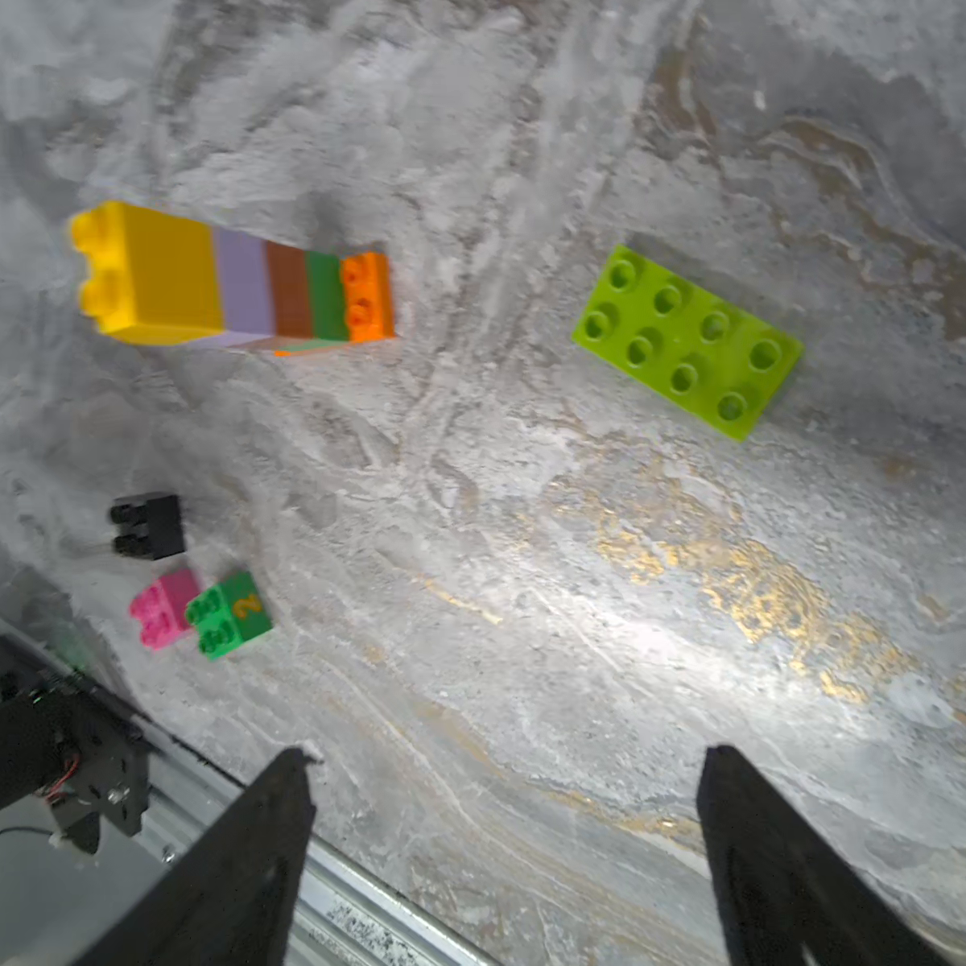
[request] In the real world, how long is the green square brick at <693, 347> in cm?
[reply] 6.3cm
